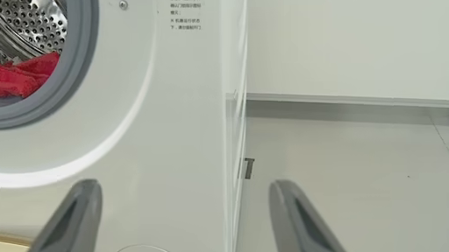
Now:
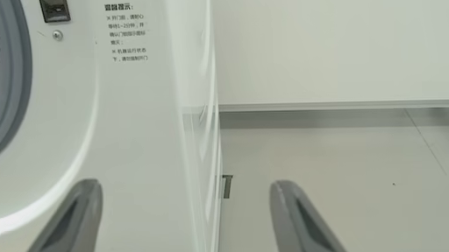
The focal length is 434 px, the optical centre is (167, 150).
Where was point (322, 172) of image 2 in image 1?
[340, 162]
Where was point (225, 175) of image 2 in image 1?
[248, 158]
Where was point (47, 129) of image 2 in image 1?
[104, 89]
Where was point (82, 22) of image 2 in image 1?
out of view
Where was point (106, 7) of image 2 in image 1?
out of view
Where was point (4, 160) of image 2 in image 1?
[62, 115]
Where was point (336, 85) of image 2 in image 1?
[359, 80]
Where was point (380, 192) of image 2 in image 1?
[394, 183]
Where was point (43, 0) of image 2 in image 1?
out of view
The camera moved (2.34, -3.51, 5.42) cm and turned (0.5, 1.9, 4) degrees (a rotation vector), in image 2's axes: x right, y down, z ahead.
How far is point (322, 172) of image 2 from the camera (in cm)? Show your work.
Match in image 1: (340, 162)
Lens distortion: small
With the camera's turn undone = (340, 162) rotated by (-0.5, -1.9, -4) degrees = (324, 154)
Parallax in y = 154 - 172 = -18 px
Pixels from centre = 154 - 150 = 4 px
Depth = (focal length * move down - pixels from centre * move ahead) / parallax = (434 * (-3.51) - 4 * 5.42) / (-18) = (-1523.34 - 21.68) / (-18) = -1545.02 / (-18) = 85.8 cm
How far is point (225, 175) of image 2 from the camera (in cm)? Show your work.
Match in image 1: (248, 158)
Lens distortion: small
With the camera's turn undone = (248, 158) rotated by (-0.5, -1.9, -4) degrees = (234, 157)
Parallax in y = 157 - 175 = -18 px
Pixels from centre = 157 - 150 = 7 px
Depth = (focal length * move down - pixels from centre * move ahead) / parallax = (434 * (-3.51) - 7 * 5.42) / (-18) = (-1523.34 - 37.94) / (-18) = -1561.28 / (-18) = 86.7 cm
